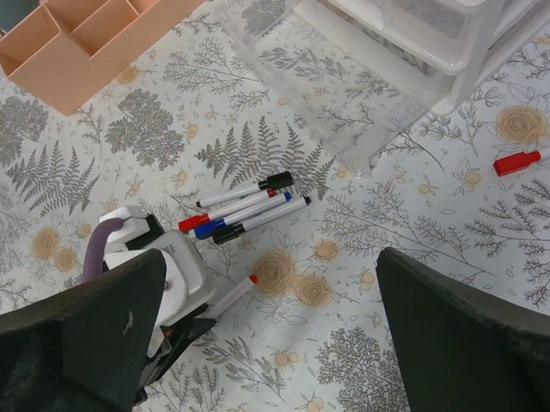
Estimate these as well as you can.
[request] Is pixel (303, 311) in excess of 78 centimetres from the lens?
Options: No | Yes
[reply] No
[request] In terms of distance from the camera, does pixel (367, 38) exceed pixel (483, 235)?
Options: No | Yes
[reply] Yes
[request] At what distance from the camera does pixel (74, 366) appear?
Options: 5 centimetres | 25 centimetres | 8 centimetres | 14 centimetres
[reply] 8 centimetres
